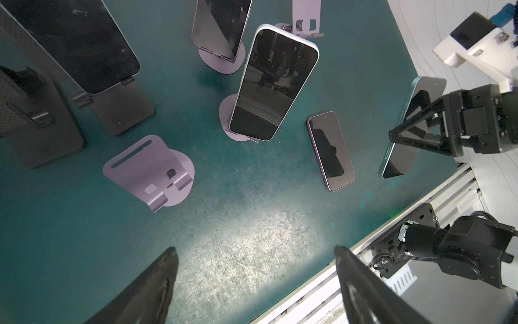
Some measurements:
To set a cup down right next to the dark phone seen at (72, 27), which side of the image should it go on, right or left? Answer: left
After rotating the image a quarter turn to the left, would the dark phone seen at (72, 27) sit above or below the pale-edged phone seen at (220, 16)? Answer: below
